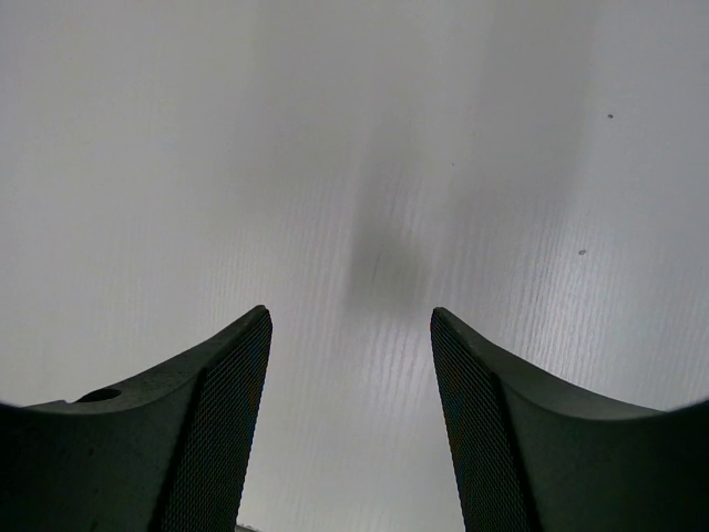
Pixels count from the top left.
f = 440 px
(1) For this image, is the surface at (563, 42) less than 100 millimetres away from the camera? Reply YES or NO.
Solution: NO.
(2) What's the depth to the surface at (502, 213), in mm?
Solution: Approximately 237 millimetres.
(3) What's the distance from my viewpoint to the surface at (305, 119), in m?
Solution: Approximately 0.255 metres.
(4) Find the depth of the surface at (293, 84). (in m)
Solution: Approximately 0.255 metres.
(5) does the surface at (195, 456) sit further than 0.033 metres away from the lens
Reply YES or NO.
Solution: YES.
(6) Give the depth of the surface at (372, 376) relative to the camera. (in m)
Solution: Approximately 0.262 metres.
